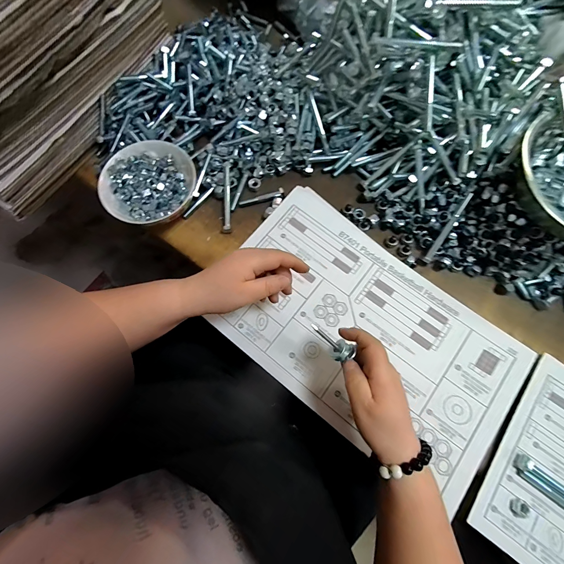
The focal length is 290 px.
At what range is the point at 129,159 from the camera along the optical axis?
0.43 metres

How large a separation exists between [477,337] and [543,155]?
239 mm

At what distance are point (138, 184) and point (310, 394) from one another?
375mm

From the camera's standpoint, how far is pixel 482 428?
0.33m

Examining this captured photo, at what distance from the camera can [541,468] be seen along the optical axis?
336 mm

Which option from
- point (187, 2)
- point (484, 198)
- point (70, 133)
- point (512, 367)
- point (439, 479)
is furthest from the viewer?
point (187, 2)

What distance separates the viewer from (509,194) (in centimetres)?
39.2

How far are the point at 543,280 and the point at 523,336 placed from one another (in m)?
0.08

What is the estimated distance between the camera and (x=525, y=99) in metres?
0.38

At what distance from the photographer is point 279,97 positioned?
1.495 ft

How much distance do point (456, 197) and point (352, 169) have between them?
15.8cm

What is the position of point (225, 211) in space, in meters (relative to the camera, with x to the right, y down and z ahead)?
(-0.088, -0.110, 0.451)

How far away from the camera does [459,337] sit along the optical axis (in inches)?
14.52

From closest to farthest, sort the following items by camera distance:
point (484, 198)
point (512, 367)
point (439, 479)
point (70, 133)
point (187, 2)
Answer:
point (439, 479) < point (512, 367) < point (484, 198) < point (70, 133) < point (187, 2)

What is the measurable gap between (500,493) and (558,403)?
13.3cm

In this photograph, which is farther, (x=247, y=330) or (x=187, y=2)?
(x=187, y=2)

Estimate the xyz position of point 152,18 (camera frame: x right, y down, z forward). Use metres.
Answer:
(-0.210, -0.428, 0.473)

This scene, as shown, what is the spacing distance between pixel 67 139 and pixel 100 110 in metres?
0.07

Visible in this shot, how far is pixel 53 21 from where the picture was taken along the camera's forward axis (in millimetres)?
372

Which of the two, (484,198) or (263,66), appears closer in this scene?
(484,198)

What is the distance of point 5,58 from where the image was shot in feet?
1.14

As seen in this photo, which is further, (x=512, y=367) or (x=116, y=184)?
(x=116, y=184)

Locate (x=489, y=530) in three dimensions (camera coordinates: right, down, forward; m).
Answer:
(0.229, 0.274, 0.321)
